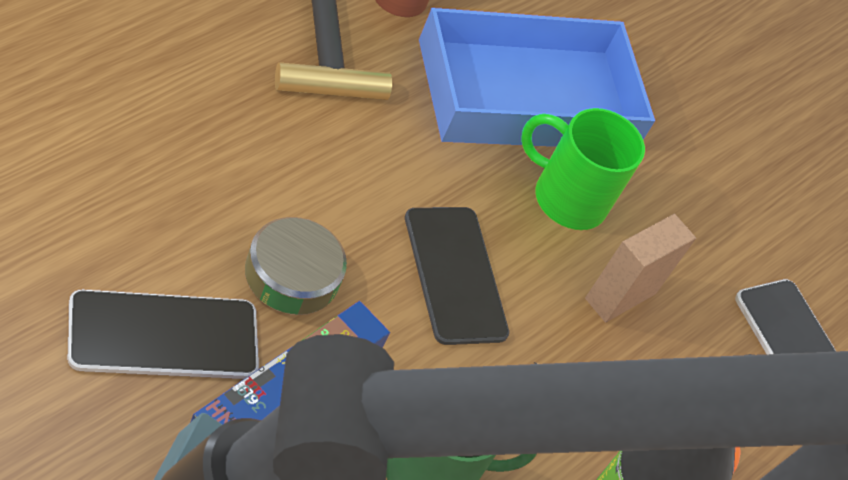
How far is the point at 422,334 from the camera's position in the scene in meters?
1.344

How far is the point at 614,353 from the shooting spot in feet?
4.565

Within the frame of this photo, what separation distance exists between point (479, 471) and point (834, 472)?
0.522m

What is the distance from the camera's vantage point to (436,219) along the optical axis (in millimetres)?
1413

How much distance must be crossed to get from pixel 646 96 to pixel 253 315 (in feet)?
1.590

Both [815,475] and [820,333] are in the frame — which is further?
[820,333]

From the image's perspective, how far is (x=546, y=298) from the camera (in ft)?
4.614

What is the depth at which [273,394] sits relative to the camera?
3.824 feet

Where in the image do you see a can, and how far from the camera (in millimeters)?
(295, 265), 1305 millimeters

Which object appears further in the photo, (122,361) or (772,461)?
(772,461)

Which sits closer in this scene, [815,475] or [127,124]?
[815,475]

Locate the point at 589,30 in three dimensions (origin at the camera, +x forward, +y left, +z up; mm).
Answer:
(1582, -172, 218)

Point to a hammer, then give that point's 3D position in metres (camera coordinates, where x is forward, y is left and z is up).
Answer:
(331, 64), at (1.466, 0.089, 0.169)

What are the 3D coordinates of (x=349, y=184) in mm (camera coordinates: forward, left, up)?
(1419, 69, 52)

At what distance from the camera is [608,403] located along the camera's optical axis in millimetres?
678

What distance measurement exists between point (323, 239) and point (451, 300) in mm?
130

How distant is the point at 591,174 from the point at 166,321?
16.23 inches

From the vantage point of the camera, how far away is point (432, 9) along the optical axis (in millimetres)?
1517

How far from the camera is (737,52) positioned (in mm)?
1682
